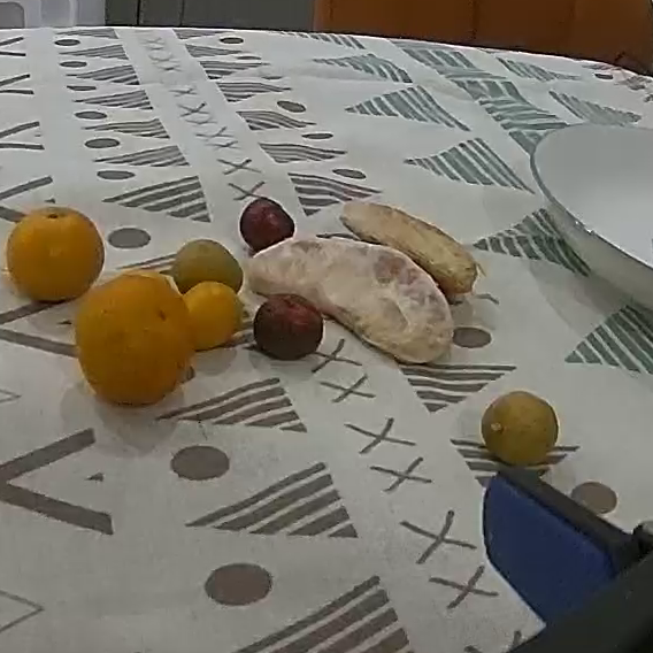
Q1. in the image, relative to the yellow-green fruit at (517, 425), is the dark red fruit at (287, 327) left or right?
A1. left

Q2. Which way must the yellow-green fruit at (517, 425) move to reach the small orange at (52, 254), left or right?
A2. left

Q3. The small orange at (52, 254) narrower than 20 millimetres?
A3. nope

